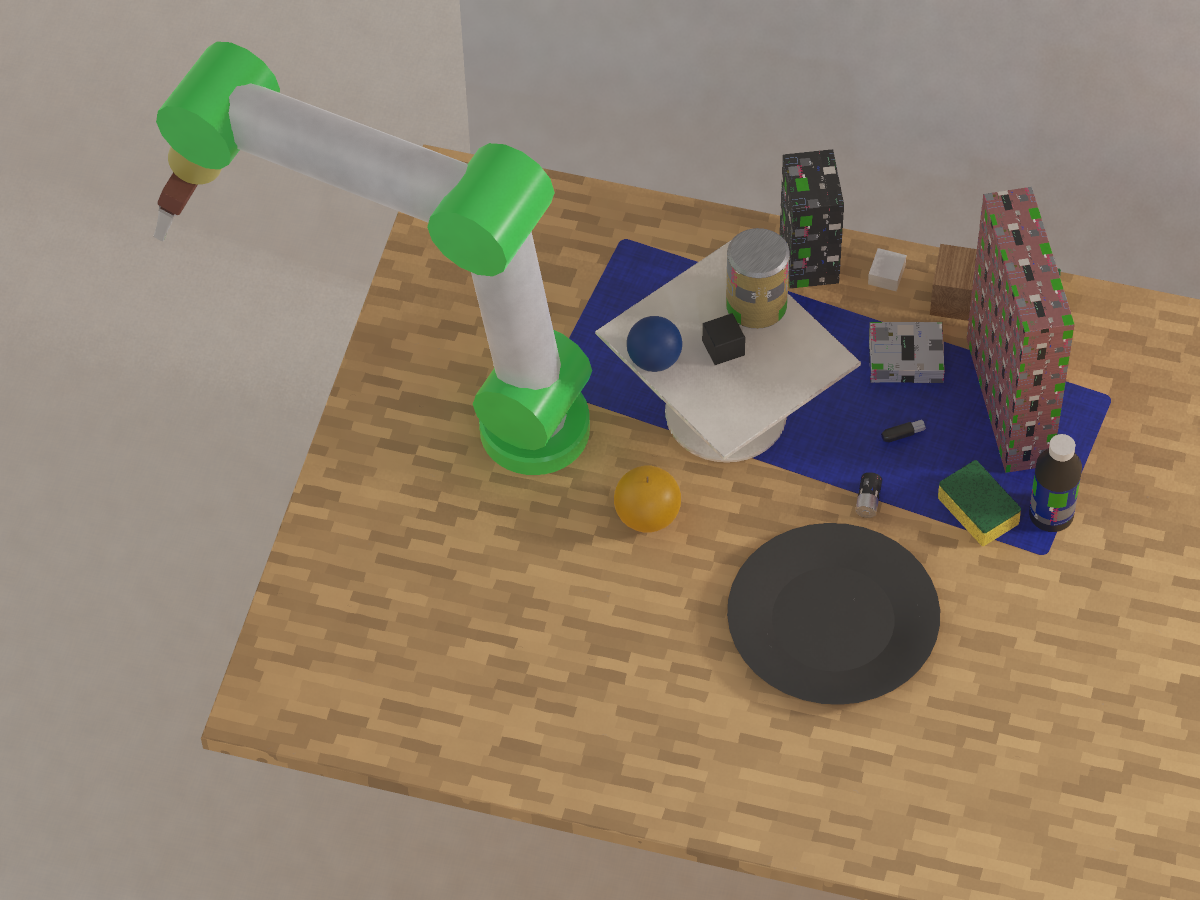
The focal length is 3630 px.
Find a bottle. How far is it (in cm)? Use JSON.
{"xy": [1055, 485], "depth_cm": 428.5}
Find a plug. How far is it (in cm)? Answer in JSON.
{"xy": [902, 431], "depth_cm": 443.6}
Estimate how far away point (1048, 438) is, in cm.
436.9
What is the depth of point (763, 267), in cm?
428.5
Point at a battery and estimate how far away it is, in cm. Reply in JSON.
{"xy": [868, 495], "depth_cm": 437.1}
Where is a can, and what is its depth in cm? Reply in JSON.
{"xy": [757, 278], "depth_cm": 428.2}
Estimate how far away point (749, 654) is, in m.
4.261
